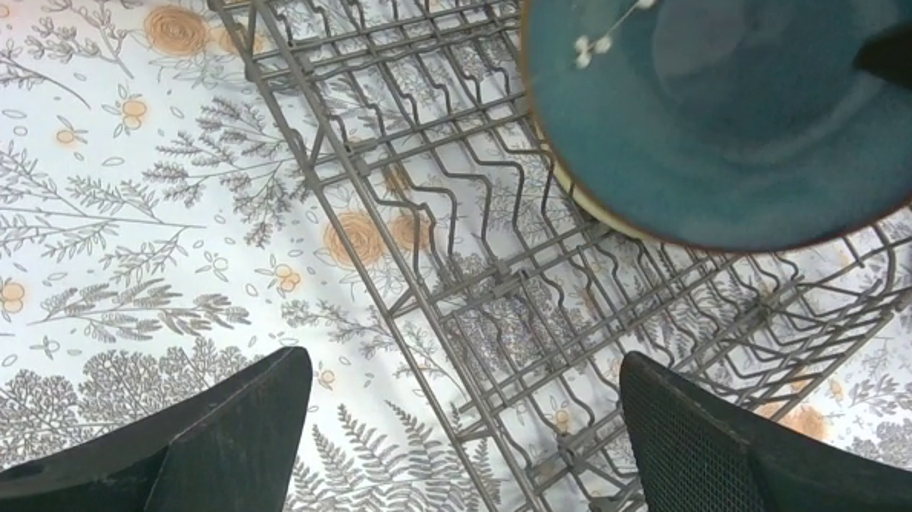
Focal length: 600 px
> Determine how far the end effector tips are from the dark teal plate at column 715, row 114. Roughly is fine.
229 mm
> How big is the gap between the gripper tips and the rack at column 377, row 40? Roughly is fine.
372 mm
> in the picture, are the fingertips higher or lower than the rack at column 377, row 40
lower
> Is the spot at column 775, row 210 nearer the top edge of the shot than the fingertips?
yes
